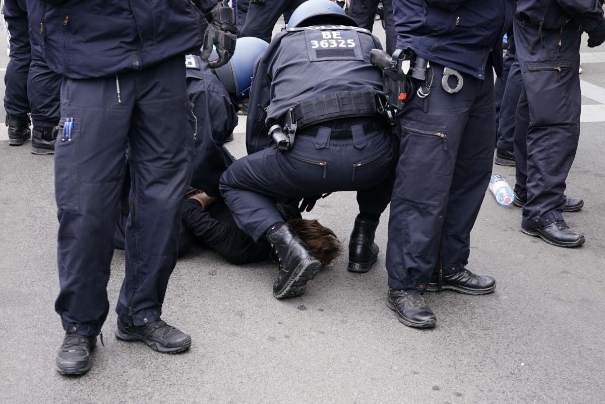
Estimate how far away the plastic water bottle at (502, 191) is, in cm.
484.8
